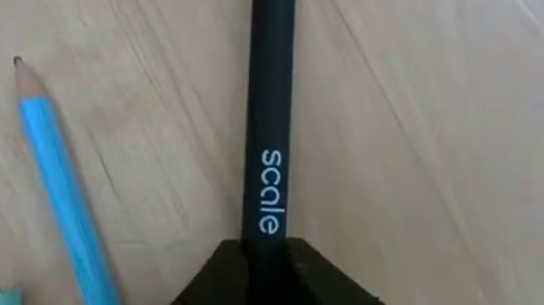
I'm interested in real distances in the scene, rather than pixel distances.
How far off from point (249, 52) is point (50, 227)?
5.2 centimetres

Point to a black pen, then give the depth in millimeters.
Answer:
(272, 86), 88 millimeters

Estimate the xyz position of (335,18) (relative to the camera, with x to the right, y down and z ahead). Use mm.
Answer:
(12, -26, 97)

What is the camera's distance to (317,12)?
0.096 metres

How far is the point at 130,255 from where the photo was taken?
90 millimetres

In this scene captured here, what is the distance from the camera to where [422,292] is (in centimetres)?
9.5

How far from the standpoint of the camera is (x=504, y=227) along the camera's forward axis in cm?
9.7

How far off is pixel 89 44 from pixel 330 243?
62 millimetres

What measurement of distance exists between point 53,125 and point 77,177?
0.036ft

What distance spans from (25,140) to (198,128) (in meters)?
0.035

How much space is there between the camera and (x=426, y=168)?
9.6cm

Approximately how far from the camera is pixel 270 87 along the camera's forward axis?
88mm

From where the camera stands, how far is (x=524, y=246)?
0.318 ft

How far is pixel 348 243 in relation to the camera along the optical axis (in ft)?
0.309

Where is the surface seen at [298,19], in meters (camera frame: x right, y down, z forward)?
(0.005, -0.026, 0.096)
